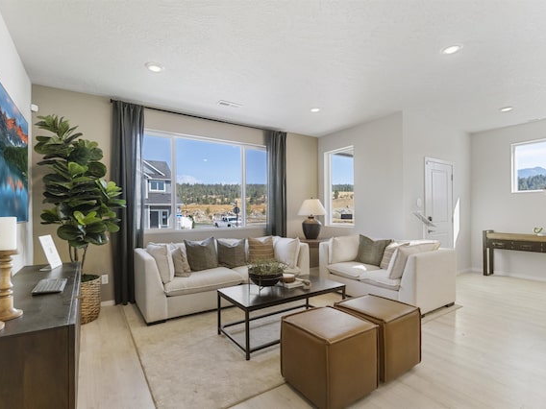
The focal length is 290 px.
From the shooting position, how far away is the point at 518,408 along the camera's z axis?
5.83 ft

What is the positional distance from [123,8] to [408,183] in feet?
13.3

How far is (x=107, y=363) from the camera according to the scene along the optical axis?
2.34 metres

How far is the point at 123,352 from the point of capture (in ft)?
8.22

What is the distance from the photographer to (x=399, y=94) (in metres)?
3.67

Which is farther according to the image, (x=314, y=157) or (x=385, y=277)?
(x=314, y=157)

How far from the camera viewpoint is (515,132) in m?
5.09

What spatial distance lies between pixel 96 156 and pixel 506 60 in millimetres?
4296

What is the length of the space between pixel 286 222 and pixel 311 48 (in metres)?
3.34

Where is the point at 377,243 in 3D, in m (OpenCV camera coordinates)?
(1.45, 0.54, 4.02)

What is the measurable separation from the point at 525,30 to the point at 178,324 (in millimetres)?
4165

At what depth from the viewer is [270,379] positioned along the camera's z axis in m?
2.10

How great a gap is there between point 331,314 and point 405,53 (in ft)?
7.92

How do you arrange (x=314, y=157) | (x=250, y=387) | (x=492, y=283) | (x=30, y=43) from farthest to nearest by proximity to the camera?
(x=314, y=157) → (x=492, y=283) → (x=30, y=43) → (x=250, y=387)

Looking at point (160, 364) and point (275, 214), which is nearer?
point (160, 364)

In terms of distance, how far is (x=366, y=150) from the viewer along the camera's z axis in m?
4.89

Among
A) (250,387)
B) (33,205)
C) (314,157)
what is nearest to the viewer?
(250,387)

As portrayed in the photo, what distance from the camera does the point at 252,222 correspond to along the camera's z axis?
5099mm

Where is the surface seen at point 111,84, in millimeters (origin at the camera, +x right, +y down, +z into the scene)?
(-1872, -1383, 3315)

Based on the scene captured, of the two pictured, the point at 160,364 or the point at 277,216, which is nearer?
the point at 160,364

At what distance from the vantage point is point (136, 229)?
384cm

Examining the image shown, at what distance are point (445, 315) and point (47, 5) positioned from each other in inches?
184

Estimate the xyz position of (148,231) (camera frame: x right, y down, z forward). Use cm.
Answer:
(-176, 39, 407)
